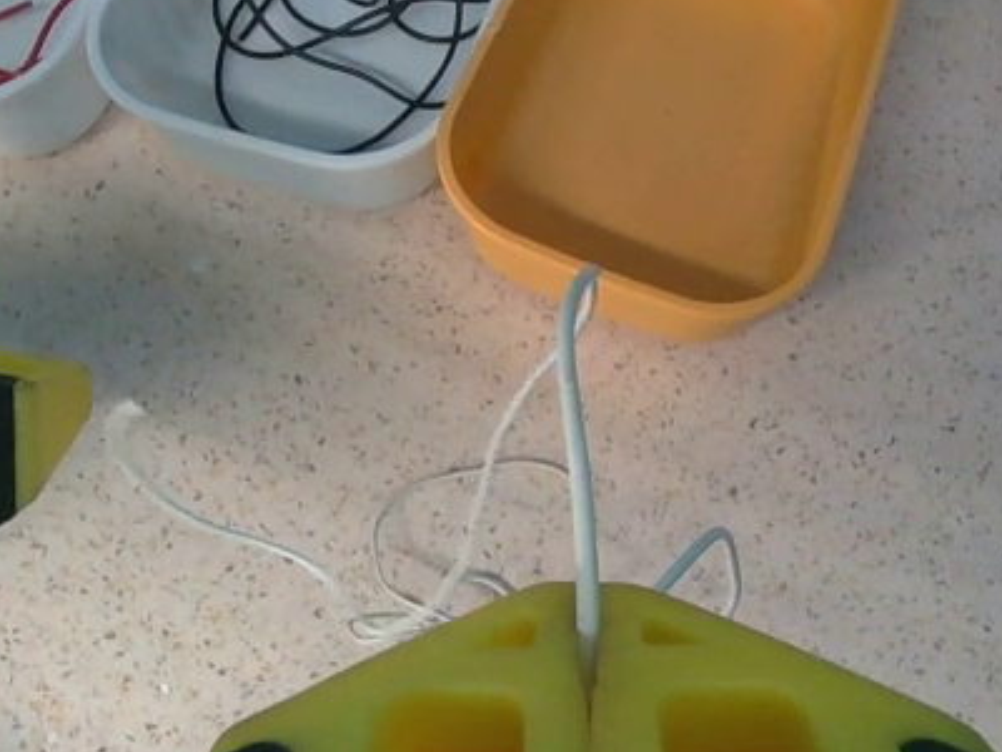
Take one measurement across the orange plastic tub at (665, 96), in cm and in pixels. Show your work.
Real size ≈ 16.3 cm
Edge pixels: (495, 21), (859, 143)
Apparent size = √((859 - 495)² + (143 - 21)²) = 384 px
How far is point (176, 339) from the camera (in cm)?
42.0
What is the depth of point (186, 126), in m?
0.39
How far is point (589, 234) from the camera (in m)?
0.45
